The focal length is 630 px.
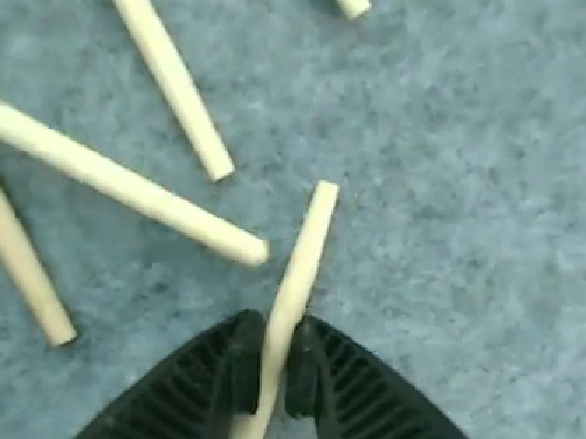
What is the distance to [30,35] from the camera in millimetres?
123

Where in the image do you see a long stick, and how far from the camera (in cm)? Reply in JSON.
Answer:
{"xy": [56, 150], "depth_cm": 11.9}

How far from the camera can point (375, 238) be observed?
135 mm

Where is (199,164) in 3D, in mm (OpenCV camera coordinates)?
(-19, -11, 129)

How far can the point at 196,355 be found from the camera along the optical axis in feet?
0.367

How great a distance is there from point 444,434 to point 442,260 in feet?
0.163

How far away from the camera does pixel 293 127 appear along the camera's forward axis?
13.0 cm

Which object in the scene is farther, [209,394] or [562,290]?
[562,290]

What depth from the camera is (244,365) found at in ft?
0.370

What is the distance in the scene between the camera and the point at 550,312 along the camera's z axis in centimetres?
14.1

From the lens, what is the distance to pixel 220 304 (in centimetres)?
13.5

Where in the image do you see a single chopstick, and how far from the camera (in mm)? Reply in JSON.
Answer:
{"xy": [304, 243], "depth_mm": 128}

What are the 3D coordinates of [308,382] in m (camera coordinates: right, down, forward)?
(0.003, 0.030, 0.115)

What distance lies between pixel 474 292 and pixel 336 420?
0.054m

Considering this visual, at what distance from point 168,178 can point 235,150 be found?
0.048 ft

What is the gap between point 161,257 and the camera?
0.132 metres
